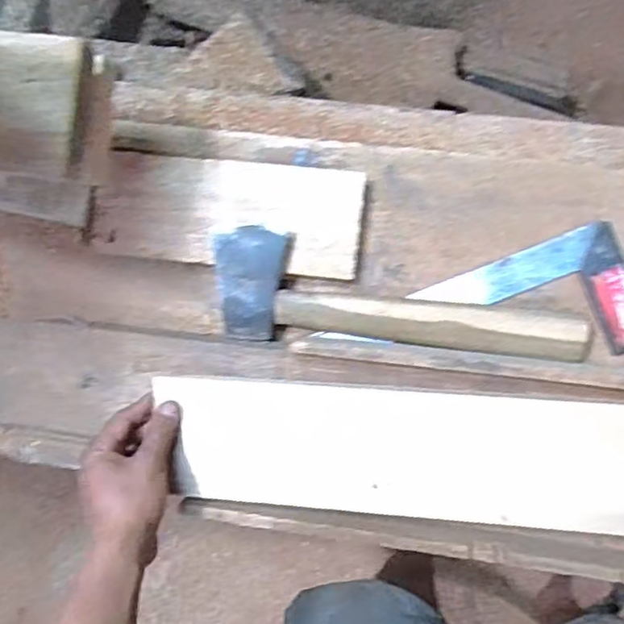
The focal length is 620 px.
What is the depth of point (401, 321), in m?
0.573
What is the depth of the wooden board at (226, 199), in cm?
62.2
